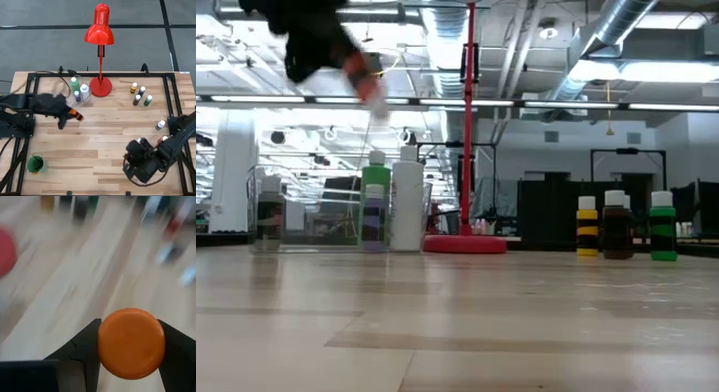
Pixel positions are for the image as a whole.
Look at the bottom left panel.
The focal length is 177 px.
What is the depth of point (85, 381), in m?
0.06
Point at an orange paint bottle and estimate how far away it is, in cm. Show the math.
Location: (131, 343)
Opposite edges: (131, 308), (131, 379)
Apparent span = 379 − 308 = 71 px
Actual span ≈ 3.2 cm
Depth = focal length × actual span / apparent span = 177 × 3.2 / 71 = 8.0 cm
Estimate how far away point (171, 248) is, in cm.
53.0
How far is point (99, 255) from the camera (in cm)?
43.0
